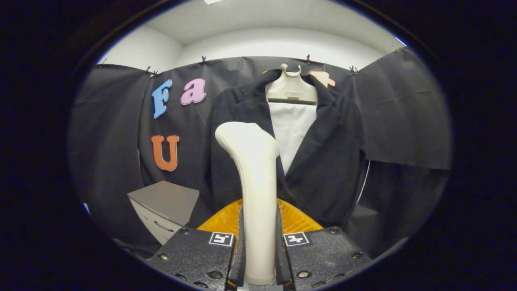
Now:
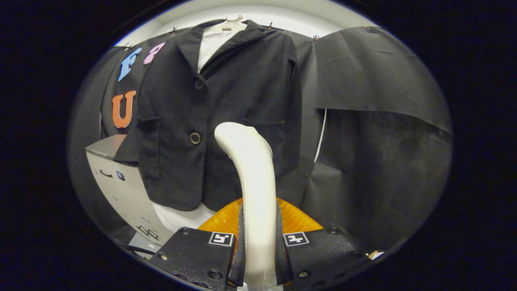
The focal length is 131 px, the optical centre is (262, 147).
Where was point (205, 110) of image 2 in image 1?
hidden
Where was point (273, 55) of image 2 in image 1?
[350, 148]
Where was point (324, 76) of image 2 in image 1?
[370, 123]
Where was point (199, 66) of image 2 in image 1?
[283, 167]
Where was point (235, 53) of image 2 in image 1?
[318, 151]
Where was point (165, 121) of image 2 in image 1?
hidden
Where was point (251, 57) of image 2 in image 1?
[332, 156]
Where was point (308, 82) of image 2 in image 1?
hidden
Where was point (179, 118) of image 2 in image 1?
hidden
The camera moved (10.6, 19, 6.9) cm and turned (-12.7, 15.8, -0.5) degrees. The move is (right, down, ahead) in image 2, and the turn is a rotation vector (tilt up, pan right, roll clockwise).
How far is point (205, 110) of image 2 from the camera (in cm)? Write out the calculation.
In image 1: hidden, so can't triangulate
Depth ≈ 21.8 cm
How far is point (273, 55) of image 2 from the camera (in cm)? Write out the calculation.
In image 1: (350, 148)
Lens distortion: too large to triangulate
Depth ≈ 22.8 cm
